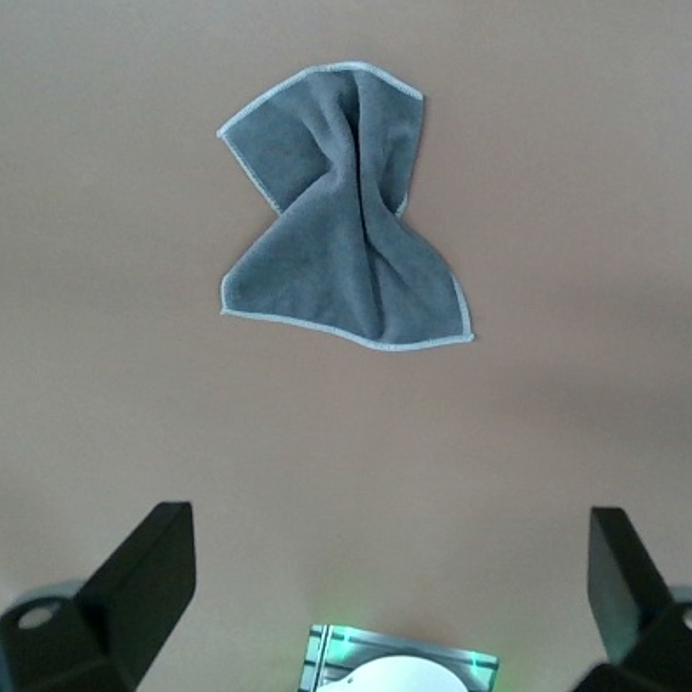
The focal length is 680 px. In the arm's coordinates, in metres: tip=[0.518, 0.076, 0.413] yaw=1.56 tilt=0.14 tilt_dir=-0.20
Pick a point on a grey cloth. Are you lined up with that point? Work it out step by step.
Grey cloth: at (327, 142)
Going straight down, the gripper lands at: (437, 222)
Offset right in the picture ≈ -0.086 m
Offset up in the picture ≈ 0.068 m
Picture right, in the arm's axes = (cos(yaw), sin(yaw)) = (cos(1.56), sin(1.56)) = (0.011, 1.000)
Picture up, in the arm's axes = (-sin(yaw), cos(yaw)) = (-1.000, 0.011)
Move = offset right × picture right + offset up × picture up = -0.086 × (0.011, 1.000) + 0.068 × (-1.000, 0.011) = (-0.069, -0.085) m
Target = tip + move = (0.518, 0.076) + (-0.069, -0.085) = (0.449, -0.009) m
Distance to move = √((-0.069)² + (-0.085)²) = 0.109 m
Lined up (within 0.02 m)? 0.109 ≥ 0.02, so no
